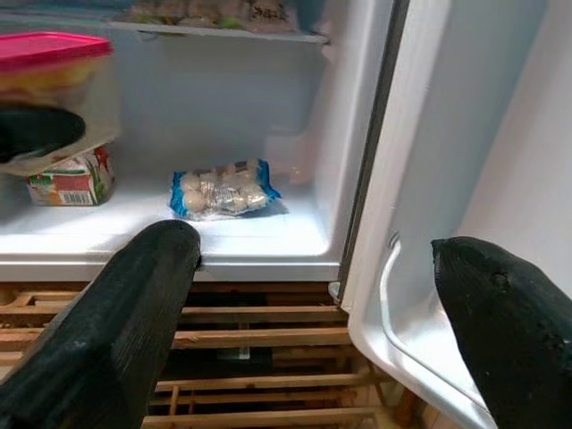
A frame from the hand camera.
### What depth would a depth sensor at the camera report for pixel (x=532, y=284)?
68 mm

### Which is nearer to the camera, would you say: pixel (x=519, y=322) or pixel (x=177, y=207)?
pixel (x=519, y=322)

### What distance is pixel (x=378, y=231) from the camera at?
194 mm

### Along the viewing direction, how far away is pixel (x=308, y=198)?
434 mm

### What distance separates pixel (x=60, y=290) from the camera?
354 mm

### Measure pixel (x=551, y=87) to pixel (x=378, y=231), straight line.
108 mm

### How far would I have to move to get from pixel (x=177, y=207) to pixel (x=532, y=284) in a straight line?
375 mm

